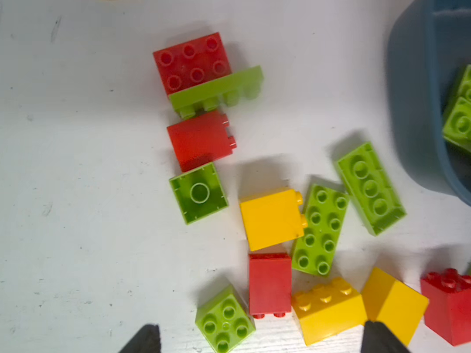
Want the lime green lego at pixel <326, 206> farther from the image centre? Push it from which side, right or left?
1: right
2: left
2

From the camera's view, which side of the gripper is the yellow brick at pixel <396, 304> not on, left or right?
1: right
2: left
2

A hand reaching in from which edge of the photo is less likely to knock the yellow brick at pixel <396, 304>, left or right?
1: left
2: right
1

